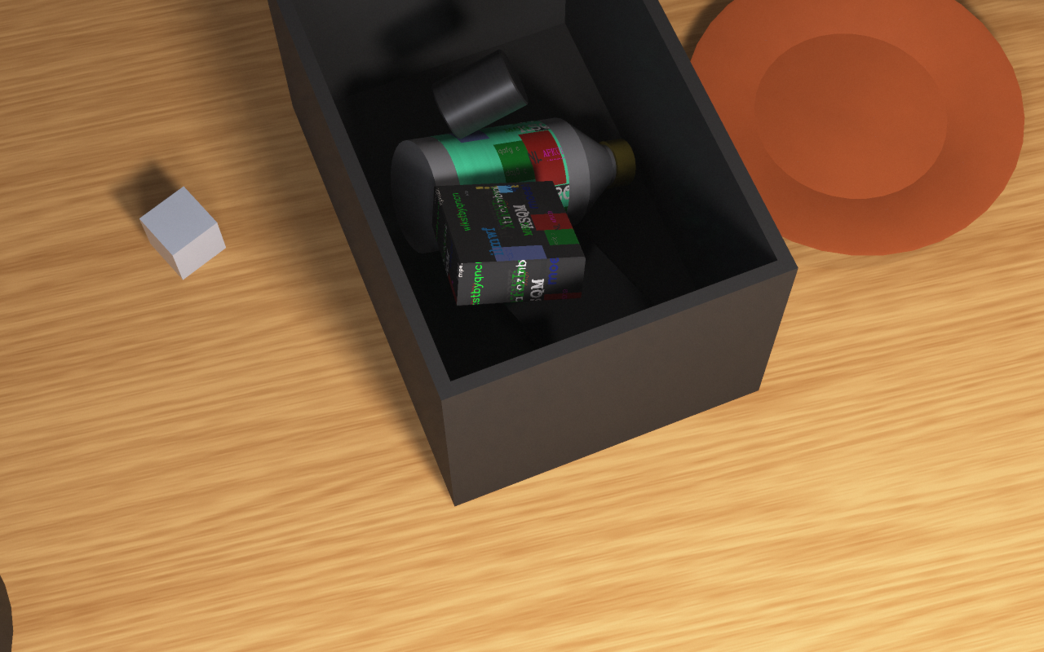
**Question:** camera to the bottle at (503, 163) distance pls
Give it in centimeters. Leave out the unit.
**Answer:** 101.1

**Question:** Between the box at (506, 243) and the plate at (864, 116), what's closest to the camera?
**Answer:** box

**Question:** The surface at (48, 179) closer than 200cm to the lens? Reply YES or NO.
**Answer:** YES

**Question:** What distance is the surface at (553, 110) from the camera at (centimeters)? Leave out the unit.
**Answer:** 113.1

